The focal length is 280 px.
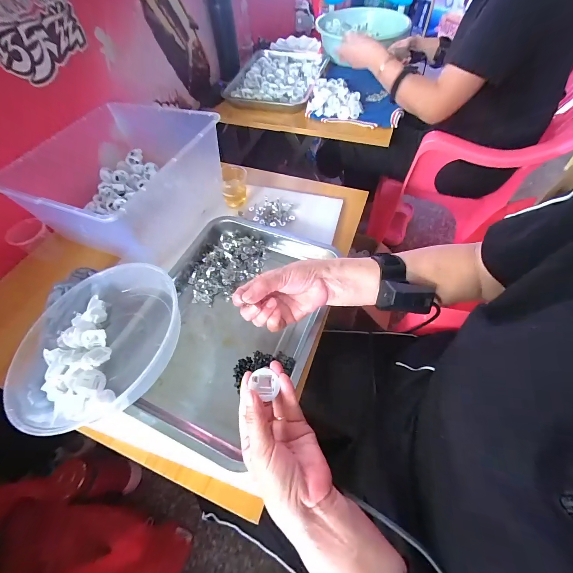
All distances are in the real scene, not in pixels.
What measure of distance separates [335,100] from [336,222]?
0.368m

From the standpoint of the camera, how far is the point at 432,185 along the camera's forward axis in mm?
820

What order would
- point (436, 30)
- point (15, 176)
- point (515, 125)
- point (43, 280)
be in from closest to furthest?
point (15, 176) < point (43, 280) < point (515, 125) < point (436, 30)

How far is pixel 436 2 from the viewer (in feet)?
4.634

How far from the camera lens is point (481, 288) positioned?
387 mm

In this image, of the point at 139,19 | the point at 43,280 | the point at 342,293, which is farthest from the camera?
the point at 139,19

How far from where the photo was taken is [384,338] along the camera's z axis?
0.520m

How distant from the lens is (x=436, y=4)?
1.423 meters

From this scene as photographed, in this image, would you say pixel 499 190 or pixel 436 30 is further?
pixel 436 30

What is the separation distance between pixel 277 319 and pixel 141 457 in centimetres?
25.8

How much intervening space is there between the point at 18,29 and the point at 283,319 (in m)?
0.658

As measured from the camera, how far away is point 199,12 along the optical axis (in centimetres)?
75.1

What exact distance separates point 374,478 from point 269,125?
2.736 ft

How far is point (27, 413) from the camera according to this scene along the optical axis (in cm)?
36.4

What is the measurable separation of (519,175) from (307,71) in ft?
2.249

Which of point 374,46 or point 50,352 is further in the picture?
point 374,46

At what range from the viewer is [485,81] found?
596mm

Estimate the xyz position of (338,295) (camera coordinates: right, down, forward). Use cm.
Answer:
(6.9, 1.1, 37.3)

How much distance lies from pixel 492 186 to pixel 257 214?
0.700 meters

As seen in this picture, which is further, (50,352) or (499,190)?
(499,190)

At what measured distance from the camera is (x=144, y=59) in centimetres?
68.6

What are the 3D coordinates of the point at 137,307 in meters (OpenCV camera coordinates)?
(-0.238, 0.033, 0.443)

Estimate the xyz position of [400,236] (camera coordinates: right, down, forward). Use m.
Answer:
(0.436, -0.194, 1.078)
